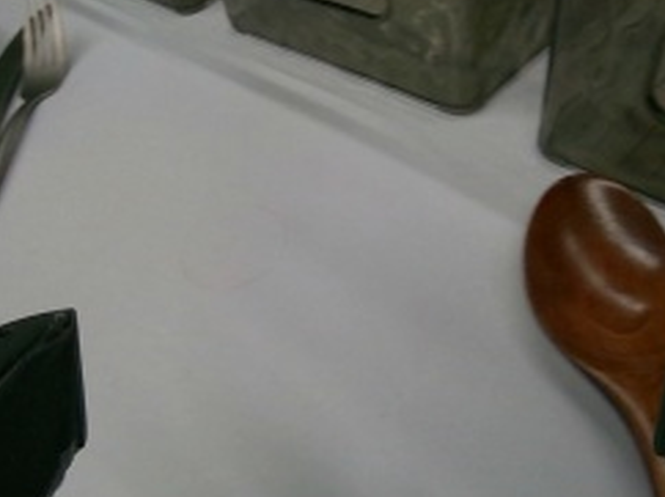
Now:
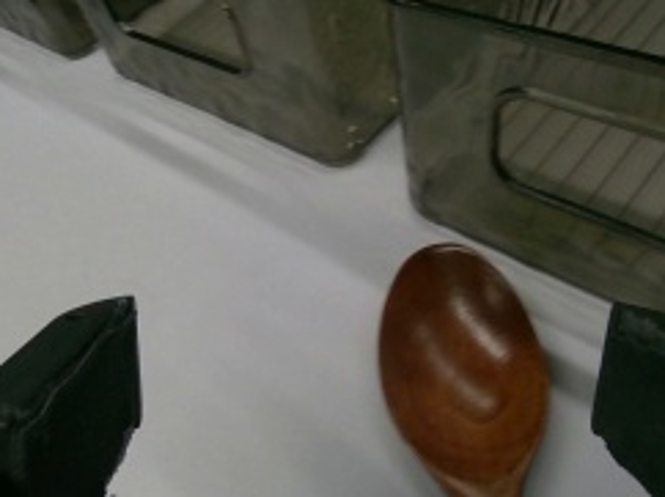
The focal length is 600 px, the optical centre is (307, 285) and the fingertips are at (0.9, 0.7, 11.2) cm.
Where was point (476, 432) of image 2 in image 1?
[621, 340]
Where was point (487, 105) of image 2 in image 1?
[653, 33]
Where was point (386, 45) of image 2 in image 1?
out of view
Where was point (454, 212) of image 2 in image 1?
[584, 154]
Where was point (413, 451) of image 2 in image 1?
[560, 351]
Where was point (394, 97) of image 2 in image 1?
[526, 43]
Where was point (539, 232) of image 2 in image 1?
out of view
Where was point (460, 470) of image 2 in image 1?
[608, 369]
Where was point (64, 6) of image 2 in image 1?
out of view
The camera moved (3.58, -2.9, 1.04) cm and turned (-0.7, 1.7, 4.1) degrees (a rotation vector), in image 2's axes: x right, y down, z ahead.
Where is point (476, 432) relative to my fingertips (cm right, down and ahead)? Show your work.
In image 1: (621, 340)
Lens distortion: small
Without the rotation = (621, 340) rotated by (0.7, -1.7, -4.1) degrees = (601, 310)
Disparity in x = 601 − 476 = 125 px
Pixels from centre = 601 − 307 = 294 px
Depth = (focal length × move right − pixels from centre × move ahead) ÷ disparity = (600 × 3.58 − 294 × 1.04) ÷ 125 = (2148 − 305.76) ÷ 125 = 1842.24 ÷ 125 = 14.7 cm
Right of the camera = (x − centre x) × depth ÷ focal length = (476 − 307) × 14.7 ÷ 600 = 4.1 cm
Down from the camera = (y − centre y) × depth ÷ focal length = (432 − 285) × 14.7 ÷ 600 = 3.6 cm
Offset = (right, down, depth) − fingertips = (4.1, 3.6, 14.7) − (0.9, 0.7, 11.2) = (3.2, 2.9, 3.5) cm
Between the fingers? no
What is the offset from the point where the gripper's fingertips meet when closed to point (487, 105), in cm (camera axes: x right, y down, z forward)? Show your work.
In image 1: (653, 33)
Lens distortion: small
Without the rotation = (653, 33) rotated by (0.7, -1.7, -4.1) degrees = (613, 5)
Disparity in x = 613 − 487 = 126 px
Pixels from centre = 613 − 307 = 306 px
Depth = (focal length × move right − pixels from centre × move ahead) ÷ disparity = (600 × 3.58 − 306 × 1.04) ÷ 126 = (2148 − 318.24) ÷ 126 = 1829.76 ÷ 126 = 14.5 cm
Right of the camera = (x − centre x) × depth ÷ focal length = (487 − 307) × 14.5 ÷ 600 = 4.3 cm
Down from the camera = (y − centre y) × depth ÷ focal length = (105 − 285) × 14.5 ÷ 600 = -4.3 cm
Offset = (right, down, depth) − fingertips = (4.3, -4.3, 14.5) − (0.9, 0.7, 11.2) = (3.4, -5.0, 3.3) cm
Between the fingers? no
